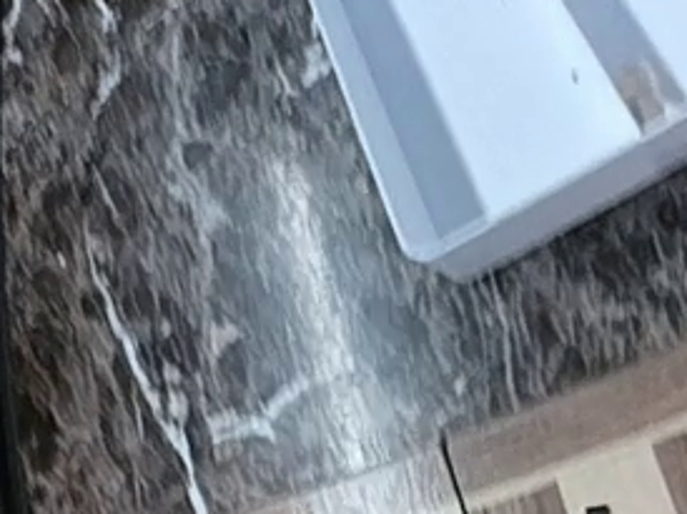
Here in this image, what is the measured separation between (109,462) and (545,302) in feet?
0.645

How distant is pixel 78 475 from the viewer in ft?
1.183

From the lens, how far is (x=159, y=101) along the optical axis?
0.395 m

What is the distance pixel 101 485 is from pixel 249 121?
169 mm

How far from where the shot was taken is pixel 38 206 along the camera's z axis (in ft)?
1.371

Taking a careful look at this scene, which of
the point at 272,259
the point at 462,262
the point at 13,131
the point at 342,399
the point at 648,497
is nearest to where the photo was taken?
the point at 648,497

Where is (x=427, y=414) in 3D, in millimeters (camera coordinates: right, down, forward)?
(28, 54, 292)

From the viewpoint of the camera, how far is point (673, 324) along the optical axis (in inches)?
10.19

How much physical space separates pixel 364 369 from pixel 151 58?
19.6 centimetres

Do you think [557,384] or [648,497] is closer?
[648,497]

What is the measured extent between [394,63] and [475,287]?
9.7cm

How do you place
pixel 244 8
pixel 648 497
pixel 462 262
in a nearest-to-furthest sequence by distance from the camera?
pixel 648 497, pixel 462 262, pixel 244 8

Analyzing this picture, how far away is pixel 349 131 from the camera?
33.8 centimetres

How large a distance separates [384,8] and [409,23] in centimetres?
1.6

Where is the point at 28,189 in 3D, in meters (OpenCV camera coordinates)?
(-0.163, -0.031, 0.425)

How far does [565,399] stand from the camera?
0.244m

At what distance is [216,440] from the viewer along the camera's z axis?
1.084 feet

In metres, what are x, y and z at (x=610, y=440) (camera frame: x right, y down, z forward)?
(0.075, 0.054, 0.235)

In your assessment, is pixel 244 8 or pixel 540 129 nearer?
pixel 540 129

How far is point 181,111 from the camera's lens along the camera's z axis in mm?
385

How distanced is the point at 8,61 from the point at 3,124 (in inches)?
1.66

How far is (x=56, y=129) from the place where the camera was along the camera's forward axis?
0.427m

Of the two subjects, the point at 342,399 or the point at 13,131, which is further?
the point at 13,131
